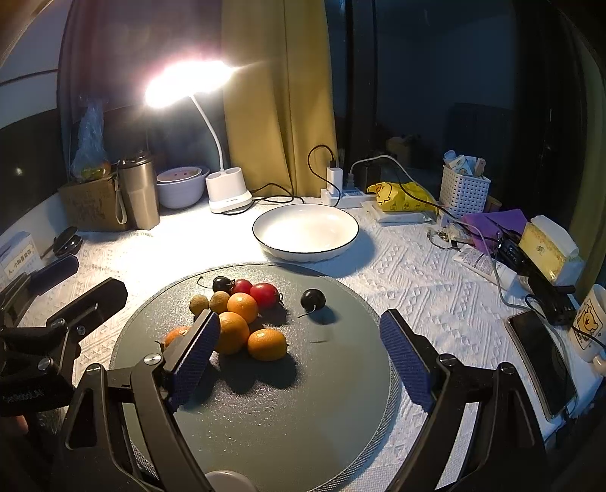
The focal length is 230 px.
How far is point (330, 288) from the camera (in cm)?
29.7
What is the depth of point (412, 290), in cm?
28.7
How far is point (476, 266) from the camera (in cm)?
29.9
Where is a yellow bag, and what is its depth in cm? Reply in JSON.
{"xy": [392, 198], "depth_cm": 43.2}
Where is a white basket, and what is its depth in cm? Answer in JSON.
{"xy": [464, 195], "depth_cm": 41.0}
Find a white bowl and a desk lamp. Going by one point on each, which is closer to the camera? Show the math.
White bowl: at (310, 231), depth: about 41.9 cm
Desk lamp: at (181, 79), depth: about 29.0 cm
Comparison: 29.0 < 41.9
Closer to the camera: desk lamp
